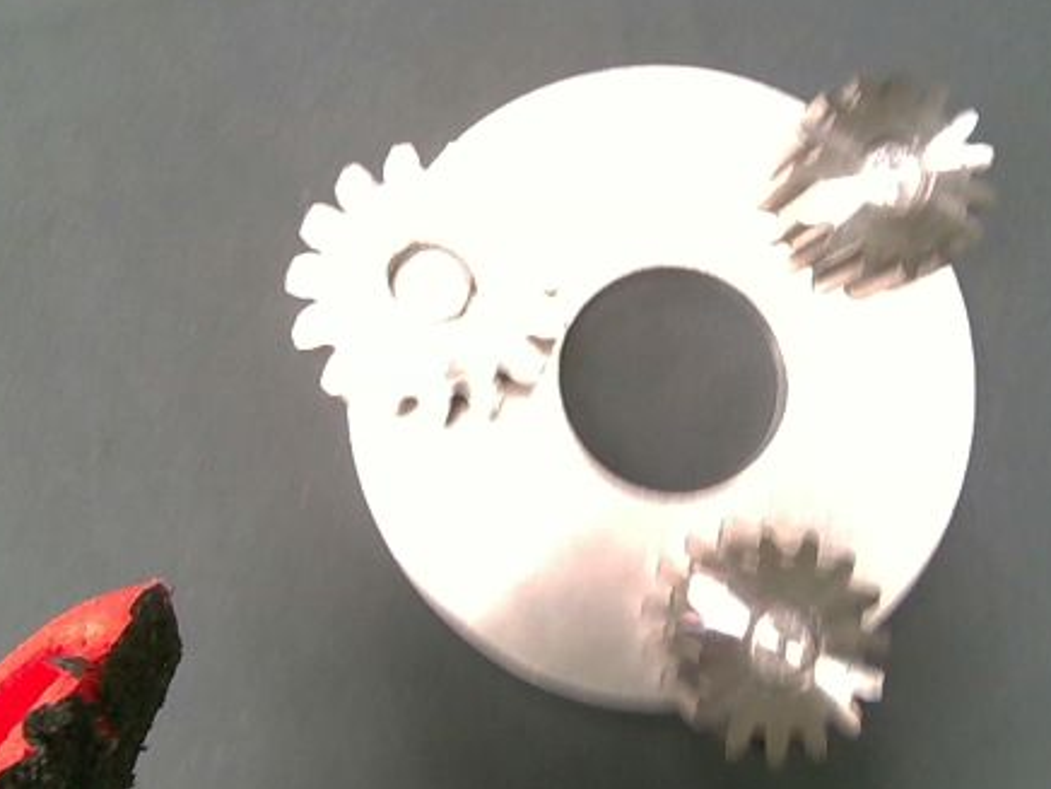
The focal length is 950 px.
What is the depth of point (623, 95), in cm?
21.0
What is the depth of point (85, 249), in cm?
19.9
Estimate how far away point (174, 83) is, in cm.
20.4
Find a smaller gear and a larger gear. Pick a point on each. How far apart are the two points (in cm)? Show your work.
Smaller gear: pixel (772, 645), depth ≈ 18.4 cm
Larger gear: pixel (435, 331), depth ≈ 17.0 cm
Offset in the image plane ≈ 8.8 cm
Depth offset = 18.4 - 17.0 = 1.4 cm
Straight-line distance = sqrt(offset in the image plane^2 + depth offset^2) = sqrt(8.8^2 + 1.4^2) = 8.9 cm
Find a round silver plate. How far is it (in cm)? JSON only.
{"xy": [618, 174], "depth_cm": 20.9}
